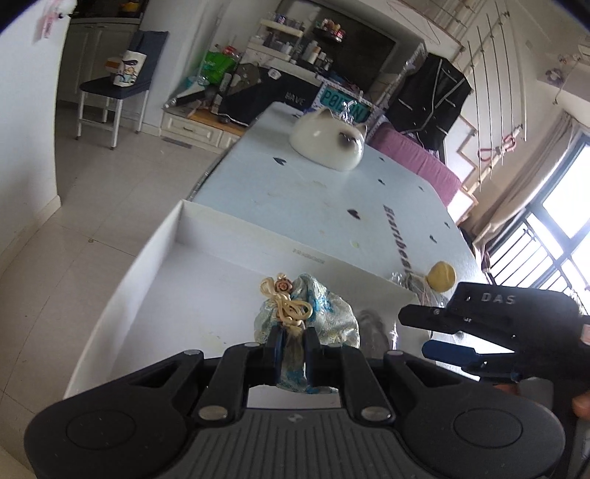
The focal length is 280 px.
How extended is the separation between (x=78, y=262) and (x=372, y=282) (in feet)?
3.89

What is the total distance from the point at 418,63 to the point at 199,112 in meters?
1.62

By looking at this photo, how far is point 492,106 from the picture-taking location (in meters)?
1.39

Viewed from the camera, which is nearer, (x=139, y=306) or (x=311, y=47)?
(x=139, y=306)

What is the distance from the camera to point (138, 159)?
1.50 meters

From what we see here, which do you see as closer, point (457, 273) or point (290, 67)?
point (457, 273)

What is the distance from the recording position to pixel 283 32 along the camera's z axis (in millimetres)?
1371

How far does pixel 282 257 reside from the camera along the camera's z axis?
0.27m

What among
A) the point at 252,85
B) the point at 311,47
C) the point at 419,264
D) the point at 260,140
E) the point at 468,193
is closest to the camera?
the point at 419,264

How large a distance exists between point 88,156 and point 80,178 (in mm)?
273

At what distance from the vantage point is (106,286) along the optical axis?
92.6 centimetres

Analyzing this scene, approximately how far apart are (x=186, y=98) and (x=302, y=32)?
96.5 cm

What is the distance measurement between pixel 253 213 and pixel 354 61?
211.2cm

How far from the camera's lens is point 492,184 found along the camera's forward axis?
2.23m

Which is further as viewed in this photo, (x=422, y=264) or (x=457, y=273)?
(x=457, y=273)

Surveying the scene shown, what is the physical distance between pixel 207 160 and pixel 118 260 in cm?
107.9

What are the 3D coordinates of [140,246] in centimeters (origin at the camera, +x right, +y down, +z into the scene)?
(-70.7, -10.6, 112.7)

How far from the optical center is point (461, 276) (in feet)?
1.78

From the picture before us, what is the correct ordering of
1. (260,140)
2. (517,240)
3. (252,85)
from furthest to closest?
(517,240) → (252,85) → (260,140)

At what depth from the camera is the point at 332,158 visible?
564 mm

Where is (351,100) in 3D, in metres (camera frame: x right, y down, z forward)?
(0.389, -1.140, 1.572)

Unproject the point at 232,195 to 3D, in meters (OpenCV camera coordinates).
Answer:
(-0.084, -0.101, 0.361)

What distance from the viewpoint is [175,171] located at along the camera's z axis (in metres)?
1.57
